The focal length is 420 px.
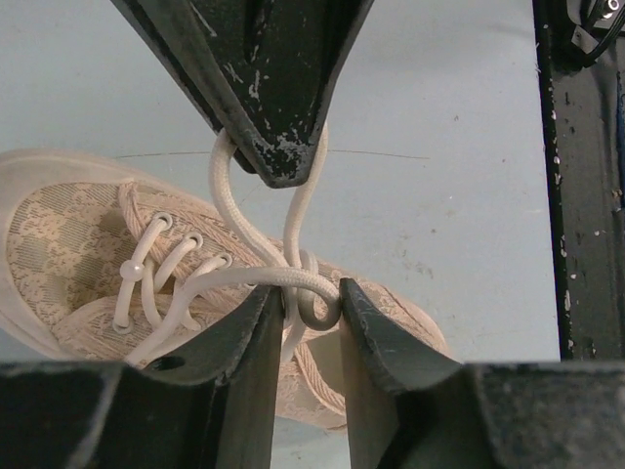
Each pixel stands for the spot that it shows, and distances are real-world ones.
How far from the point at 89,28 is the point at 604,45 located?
34.2 cm

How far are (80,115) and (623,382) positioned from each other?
258mm

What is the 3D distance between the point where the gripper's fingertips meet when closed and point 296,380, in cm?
4.9

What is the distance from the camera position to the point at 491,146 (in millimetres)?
291

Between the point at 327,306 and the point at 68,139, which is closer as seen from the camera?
the point at 327,306

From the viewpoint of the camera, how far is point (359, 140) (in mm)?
267

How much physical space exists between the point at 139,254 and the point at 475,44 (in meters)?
0.264

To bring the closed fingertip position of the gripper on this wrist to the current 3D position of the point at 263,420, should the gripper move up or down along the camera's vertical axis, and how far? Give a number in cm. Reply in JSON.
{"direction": "down", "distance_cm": 2.6}

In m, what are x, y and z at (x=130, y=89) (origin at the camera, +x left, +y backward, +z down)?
(0.102, -0.235, -0.081)

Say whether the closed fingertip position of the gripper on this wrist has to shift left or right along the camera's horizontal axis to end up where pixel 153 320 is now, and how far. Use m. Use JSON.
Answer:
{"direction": "left", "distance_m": 0.065}

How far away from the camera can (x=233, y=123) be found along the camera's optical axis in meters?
0.087

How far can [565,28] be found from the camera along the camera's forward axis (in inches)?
12.06

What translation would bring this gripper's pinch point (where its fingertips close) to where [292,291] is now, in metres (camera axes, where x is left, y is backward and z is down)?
(0.004, 0.019, 0.000)

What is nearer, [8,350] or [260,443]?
[260,443]

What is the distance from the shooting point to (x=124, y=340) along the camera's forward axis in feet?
0.589

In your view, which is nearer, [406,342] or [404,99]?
[406,342]

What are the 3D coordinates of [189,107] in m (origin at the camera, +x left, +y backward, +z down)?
(0.071, -0.242, -0.073)

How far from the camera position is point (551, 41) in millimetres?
309

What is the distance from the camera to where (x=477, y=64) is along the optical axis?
293 mm

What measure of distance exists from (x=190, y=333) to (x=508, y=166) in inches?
9.37

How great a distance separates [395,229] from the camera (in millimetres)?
268

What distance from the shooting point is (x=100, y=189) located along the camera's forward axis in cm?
18.3

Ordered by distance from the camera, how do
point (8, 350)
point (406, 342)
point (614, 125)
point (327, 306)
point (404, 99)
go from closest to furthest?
point (406, 342) → point (327, 306) → point (8, 350) → point (404, 99) → point (614, 125)

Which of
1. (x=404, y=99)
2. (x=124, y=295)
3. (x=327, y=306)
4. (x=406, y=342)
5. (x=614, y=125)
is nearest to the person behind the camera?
(x=406, y=342)

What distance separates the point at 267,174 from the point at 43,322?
13.6cm

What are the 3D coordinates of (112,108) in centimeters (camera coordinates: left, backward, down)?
(11.1, -23.2, -6.9)

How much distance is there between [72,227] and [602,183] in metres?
0.346
